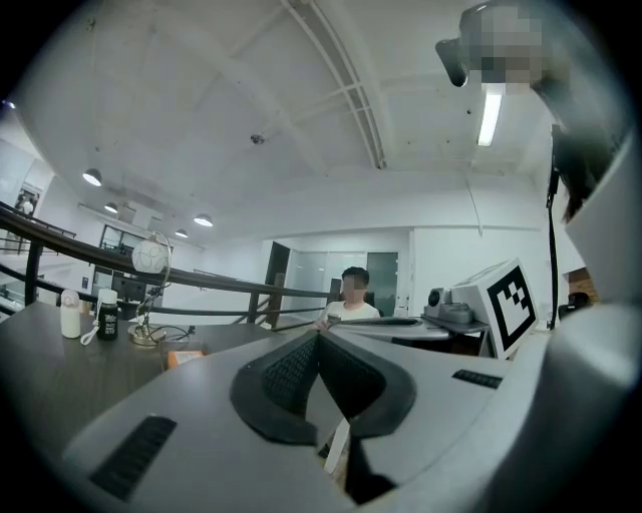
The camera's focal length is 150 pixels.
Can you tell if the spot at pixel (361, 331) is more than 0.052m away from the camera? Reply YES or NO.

YES

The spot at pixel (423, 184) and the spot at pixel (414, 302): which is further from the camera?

the spot at pixel (423, 184)

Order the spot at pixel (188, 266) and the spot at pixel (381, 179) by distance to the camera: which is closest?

the spot at pixel (381, 179)

